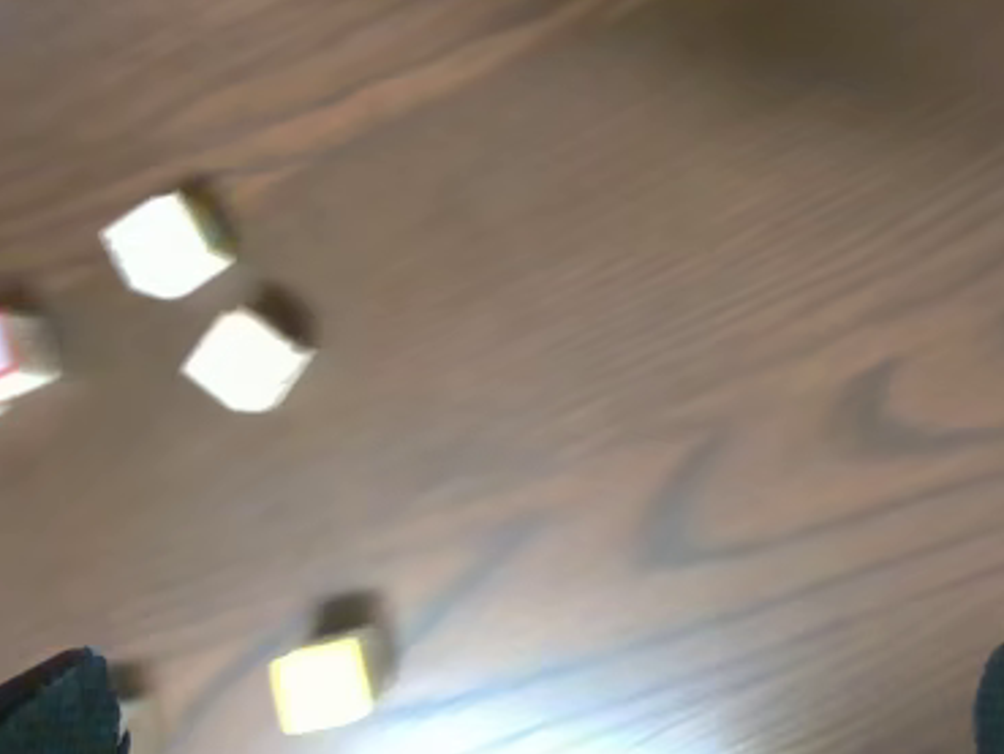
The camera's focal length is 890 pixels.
Prompt: Can you tell how far the cube seen at (170, 254) is from the camera? Round it.
Response: 36cm.

Prompt: I'd like to know the width of the cube seen at (170, 254). Round it.
Response: Probably around 4cm.

